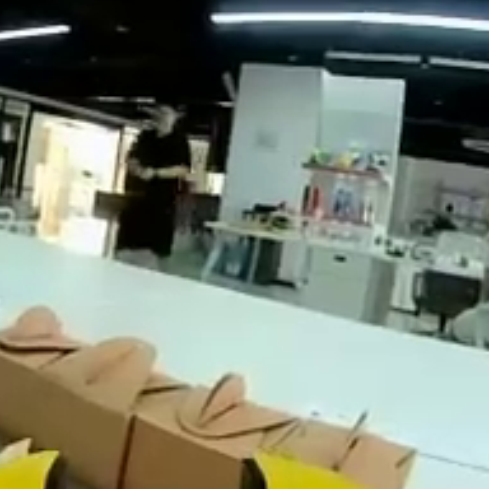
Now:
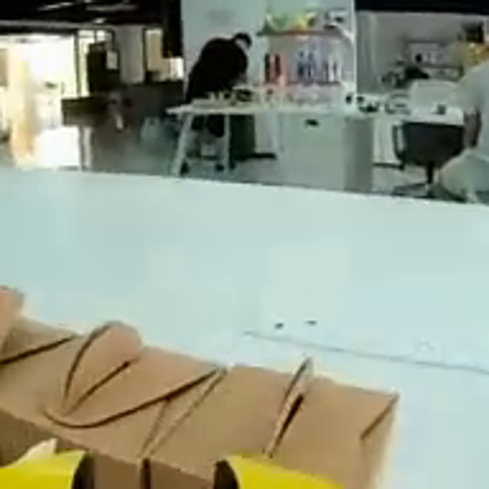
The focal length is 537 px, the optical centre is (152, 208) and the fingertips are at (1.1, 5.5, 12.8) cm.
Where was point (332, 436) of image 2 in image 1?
[377, 463]
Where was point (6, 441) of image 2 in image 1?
[140, 445]
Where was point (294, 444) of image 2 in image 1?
[352, 464]
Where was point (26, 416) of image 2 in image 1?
[166, 427]
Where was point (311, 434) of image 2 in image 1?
[363, 460]
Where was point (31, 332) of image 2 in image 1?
[162, 376]
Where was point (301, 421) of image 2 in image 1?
[356, 452]
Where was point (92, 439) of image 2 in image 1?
[219, 445]
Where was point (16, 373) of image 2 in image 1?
[154, 400]
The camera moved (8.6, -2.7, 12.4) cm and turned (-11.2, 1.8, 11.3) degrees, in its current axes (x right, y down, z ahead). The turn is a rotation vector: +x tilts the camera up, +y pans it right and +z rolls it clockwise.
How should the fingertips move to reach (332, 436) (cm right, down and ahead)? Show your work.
In image 1: (377, 463)
Lens distortion: too large to triangulate
Depth by eye ≈ 21.5 cm
Right of the camera ≈ 8.0 cm
Down from the camera ≈ 10.2 cm
From the fingertips = (right, down, depth) − fingertips = (8.0, 10.2, 21.5) − (1.1, 5.5, 12.8) = (6.9, 4.7, 8.7) cm
Would closing now pinch that exact spot? no
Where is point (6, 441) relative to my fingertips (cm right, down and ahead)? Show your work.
In image 1: (140, 445)
Lens distortion: too large to triangulate
Depth by eye ≈ 26.3 cm
Right of the camera ≈ -7.9 cm
Down from the camera ≈ 12.6 cm
From the fingertips = (right, down, depth) − fingertips = (-7.9, 12.6, 26.3) − (1.1, 5.5, 12.8) = (-9.0, 7.1, 13.5) cm
Would closing now pinch that exact spot? no
